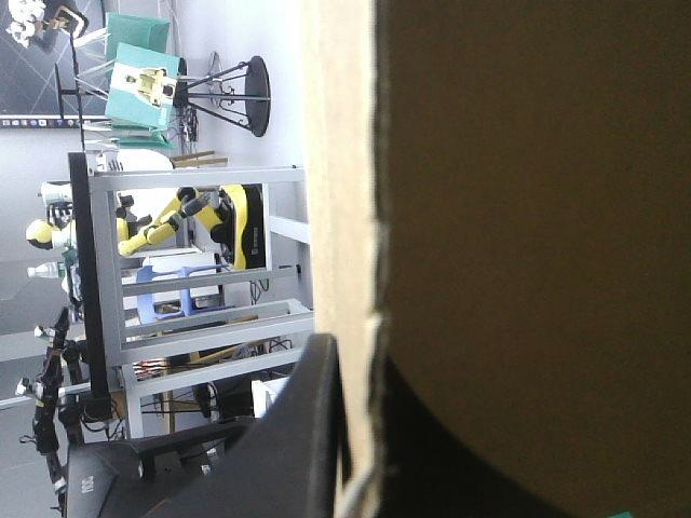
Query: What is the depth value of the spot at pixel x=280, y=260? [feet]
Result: Around 10.6 feet.
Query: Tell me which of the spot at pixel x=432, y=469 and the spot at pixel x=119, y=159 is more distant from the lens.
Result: The spot at pixel x=119, y=159 lies farther out.
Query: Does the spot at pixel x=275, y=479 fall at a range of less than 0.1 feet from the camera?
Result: nope
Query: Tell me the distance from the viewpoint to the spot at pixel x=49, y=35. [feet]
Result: Estimated at 14.2 feet.
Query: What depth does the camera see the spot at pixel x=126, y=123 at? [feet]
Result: Roughly 11.6 feet.
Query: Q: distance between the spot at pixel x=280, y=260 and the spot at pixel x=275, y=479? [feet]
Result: Straight line: 10.4 feet.
